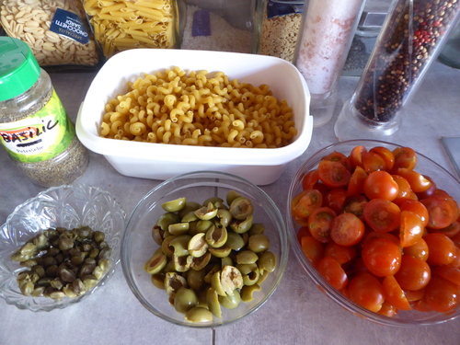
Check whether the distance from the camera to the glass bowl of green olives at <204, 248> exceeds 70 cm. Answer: no
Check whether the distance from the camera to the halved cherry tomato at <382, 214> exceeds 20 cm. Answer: yes
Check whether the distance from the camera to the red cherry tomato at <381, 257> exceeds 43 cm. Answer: no
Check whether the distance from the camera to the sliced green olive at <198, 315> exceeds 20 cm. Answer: yes
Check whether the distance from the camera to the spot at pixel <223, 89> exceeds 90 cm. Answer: no
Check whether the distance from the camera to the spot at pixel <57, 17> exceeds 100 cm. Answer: no
